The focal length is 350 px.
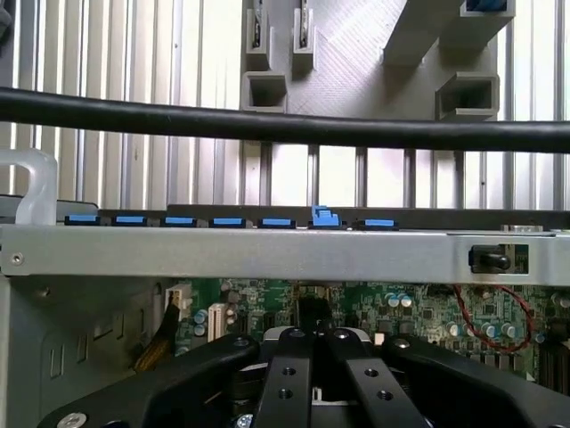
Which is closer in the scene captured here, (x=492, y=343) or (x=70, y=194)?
(x=492, y=343)

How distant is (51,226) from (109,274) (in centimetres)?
2.7

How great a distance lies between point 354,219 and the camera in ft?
0.890

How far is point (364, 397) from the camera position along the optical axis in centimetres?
7.7

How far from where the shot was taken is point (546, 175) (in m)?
0.283

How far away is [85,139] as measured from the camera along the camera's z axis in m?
0.295

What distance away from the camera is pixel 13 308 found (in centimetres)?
12.8

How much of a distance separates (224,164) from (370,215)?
0.125 metres

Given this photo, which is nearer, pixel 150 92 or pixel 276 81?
pixel 276 81

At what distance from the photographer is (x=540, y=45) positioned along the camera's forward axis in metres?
0.286

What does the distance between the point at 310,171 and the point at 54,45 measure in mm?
245

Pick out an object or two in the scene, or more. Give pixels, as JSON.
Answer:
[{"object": "black cable", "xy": [266, 127]}]

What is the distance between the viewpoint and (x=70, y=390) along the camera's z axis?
0.536 ft

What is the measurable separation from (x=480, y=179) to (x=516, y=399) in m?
0.246

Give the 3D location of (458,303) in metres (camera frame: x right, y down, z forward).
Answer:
(0.131, 0.064, 0.262)

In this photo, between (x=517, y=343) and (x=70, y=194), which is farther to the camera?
(x=70, y=194)

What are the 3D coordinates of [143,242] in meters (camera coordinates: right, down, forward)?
(-0.048, 0.009, 0.120)

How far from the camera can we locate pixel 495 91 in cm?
24.0
